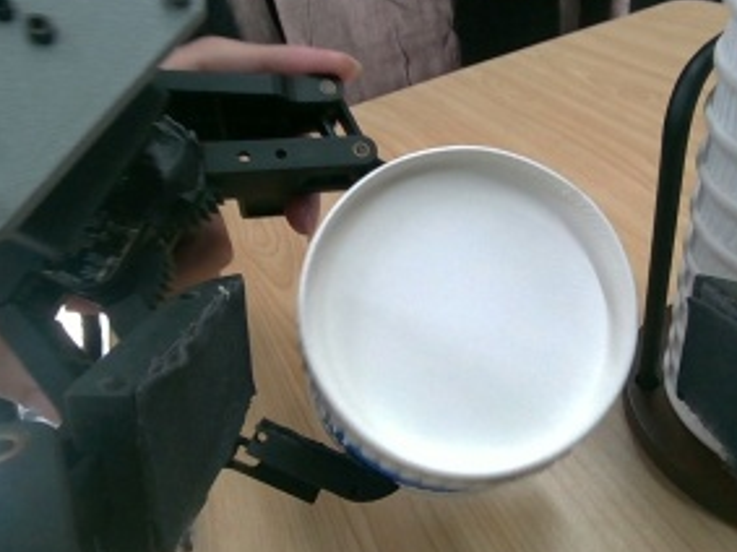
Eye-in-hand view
How far off is the surface at (x=451, y=61) from the surface at (x=118, y=527)? -> 1384 mm.
How far off is the surface at (x=600, y=131) from the surface at (x=472, y=548)? -> 301 mm.
How far off is the surface at (x=493, y=16) from the surface at (x=110, y=165)? -> 1337 mm.
Depth reading at the surface at (x=600, y=131)? -> 380 mm.
What's the camera's distance to the surface at (x=118, y=527)? -> 66 mm.
the depth at the surface at (x=493, y=16)? -> 1292 mm.
Which is closest to the camera between the surface at (x=110, y=165) and the surface at (x=240, y=16)? -> The surface at (x=110, y=165).
what depth is the surface at (x=451, y=61) at -> 1321 mm.
